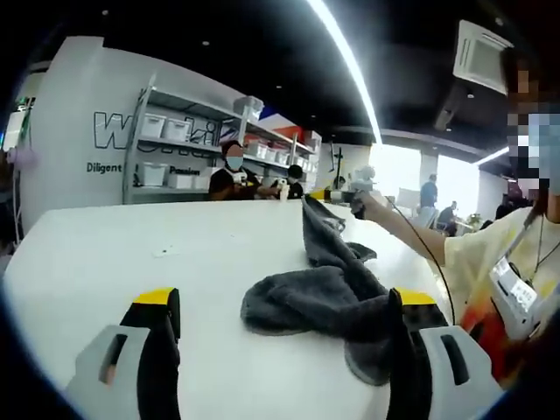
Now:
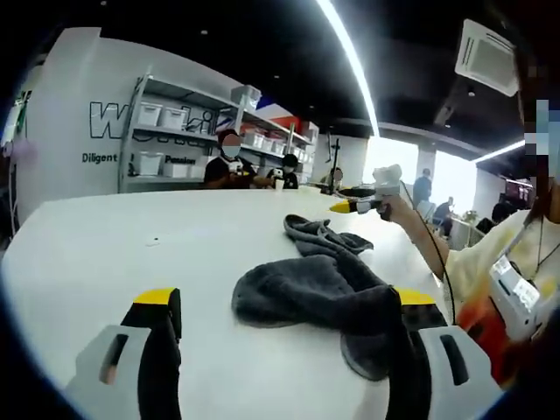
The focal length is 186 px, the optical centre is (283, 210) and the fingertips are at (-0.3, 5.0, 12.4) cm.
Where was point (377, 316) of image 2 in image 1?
[380, 323]
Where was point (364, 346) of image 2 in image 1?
[367, 352]
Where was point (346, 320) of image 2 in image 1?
[350, 329]
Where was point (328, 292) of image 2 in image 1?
[333, 302]
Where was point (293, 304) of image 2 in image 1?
[299, 314]
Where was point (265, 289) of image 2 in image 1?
[272, 299]
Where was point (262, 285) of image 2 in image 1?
[270, 296]
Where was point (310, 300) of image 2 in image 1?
[314, 310]
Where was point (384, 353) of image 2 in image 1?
[386, 359]
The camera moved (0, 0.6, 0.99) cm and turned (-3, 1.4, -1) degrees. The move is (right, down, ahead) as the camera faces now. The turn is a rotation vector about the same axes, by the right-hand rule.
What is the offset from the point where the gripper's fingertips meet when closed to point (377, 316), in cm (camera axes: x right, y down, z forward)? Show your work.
Match in image 1: (380, 323)
Lens distortion: too large to triangulate
Depth ≈ 17.1 cm
Right of the camera ≈ 11.1 cm
Down from the camera ≈ 12.5 cm
Offset = (right, down, depth) − fingertips = (11.1, 12.5, 17.1) − (-0.3, 5.0, 12.4) = (11.4, 7.5, 4.7) cm
Between the fingers? no
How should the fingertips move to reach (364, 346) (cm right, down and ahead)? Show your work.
Match in image 1: (367, 352)
Lens distortion: too large to triangulate
Depth ≈ 14.7 cm
Right of the camera ≈ 8.8 cm
Down from the camera ≈ 14.8 cm
Offset = (right, down, depth) − fingertips = (8.8, 14.8, 14.7) − (-0.3, 5.0, 12.4) = (9.1, 9.8, 2.3) cm
Between the fingers? no
